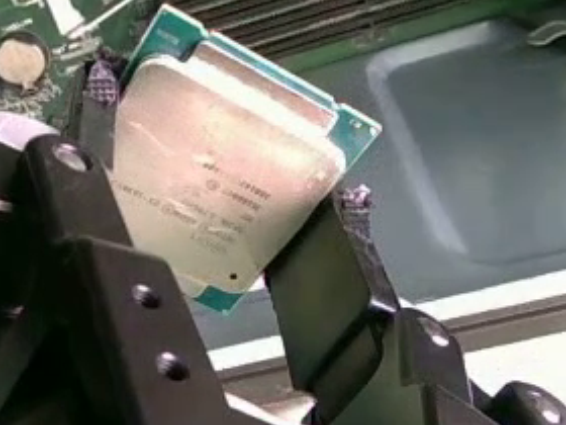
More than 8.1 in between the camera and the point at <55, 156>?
No.
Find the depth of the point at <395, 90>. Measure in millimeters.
Approximately 302 mm.
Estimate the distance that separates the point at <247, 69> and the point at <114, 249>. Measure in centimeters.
Approximately 6.3 cm.
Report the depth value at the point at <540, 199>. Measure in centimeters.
Approximately 24.0 cm.
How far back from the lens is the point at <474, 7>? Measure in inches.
Approximately 12.4 in.
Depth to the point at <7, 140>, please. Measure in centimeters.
Approximately 11.9 cm.
